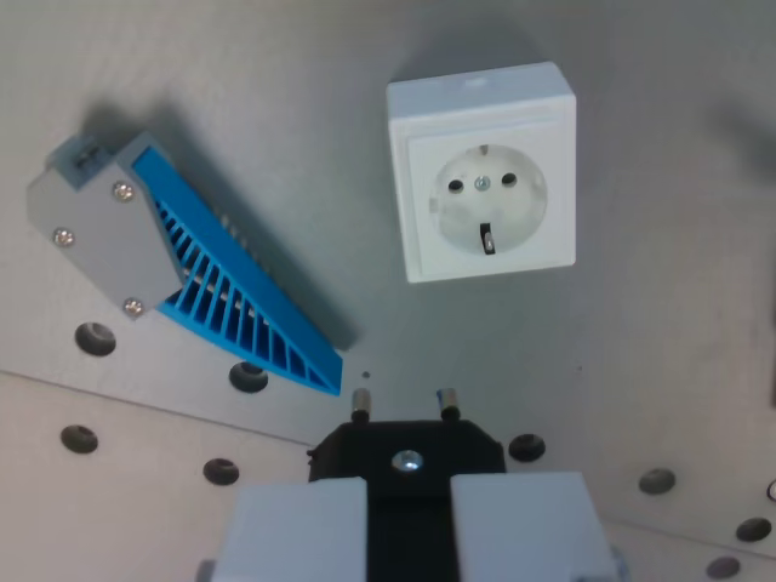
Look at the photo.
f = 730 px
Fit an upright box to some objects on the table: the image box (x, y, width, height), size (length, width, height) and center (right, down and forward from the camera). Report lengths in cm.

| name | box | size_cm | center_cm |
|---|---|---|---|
| white power socket | [387, 63, 189, 220] | [6.2, 6.0, 5.1] | [3.4, -4.5, 27.0] |

